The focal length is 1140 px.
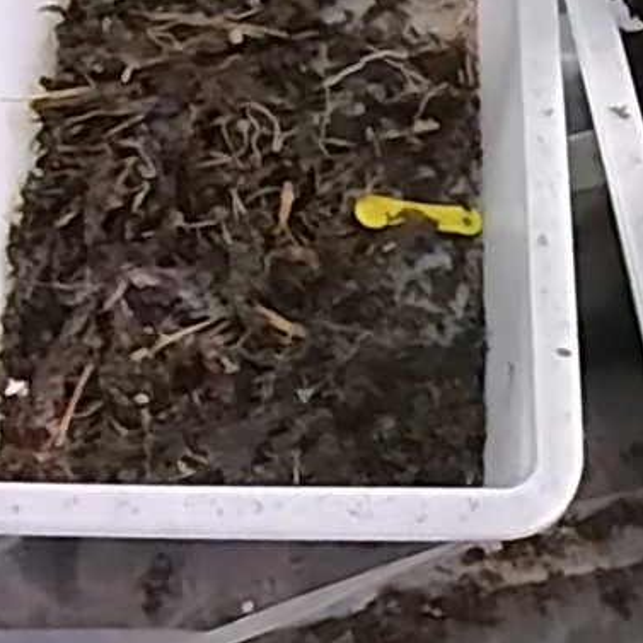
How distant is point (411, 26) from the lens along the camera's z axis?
592 millimetres

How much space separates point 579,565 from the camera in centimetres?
49.6

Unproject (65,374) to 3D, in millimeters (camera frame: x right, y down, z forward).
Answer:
(-113, 23, 516)

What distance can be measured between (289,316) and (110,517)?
0.156 meters

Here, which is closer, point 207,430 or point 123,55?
point 207,430

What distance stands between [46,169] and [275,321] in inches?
5.47

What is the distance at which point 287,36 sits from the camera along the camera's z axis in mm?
585

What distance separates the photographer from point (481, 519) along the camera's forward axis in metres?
0.395

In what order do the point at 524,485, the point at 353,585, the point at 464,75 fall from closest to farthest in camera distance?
the point at 524,485
the point at 353,585
the point at 464,75

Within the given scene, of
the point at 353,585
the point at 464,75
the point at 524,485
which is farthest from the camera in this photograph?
the point at 464,75

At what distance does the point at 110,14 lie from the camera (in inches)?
23.13

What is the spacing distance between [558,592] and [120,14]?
0.358m

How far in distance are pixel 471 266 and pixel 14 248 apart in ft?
0.707

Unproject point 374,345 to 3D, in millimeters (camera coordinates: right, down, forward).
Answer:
(24, 11, 520)

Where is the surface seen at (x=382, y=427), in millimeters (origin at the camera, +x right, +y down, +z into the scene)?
(27, 47, 506)

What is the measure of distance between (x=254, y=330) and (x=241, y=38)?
0.160m

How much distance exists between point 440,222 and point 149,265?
13.9cm

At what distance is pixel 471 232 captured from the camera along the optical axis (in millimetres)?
546

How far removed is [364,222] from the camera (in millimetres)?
541

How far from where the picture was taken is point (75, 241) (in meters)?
0.538

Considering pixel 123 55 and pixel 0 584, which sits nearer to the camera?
pixel 0 584

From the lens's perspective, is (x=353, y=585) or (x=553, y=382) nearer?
(x=553, y=382)

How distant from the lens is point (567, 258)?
42.4 cm
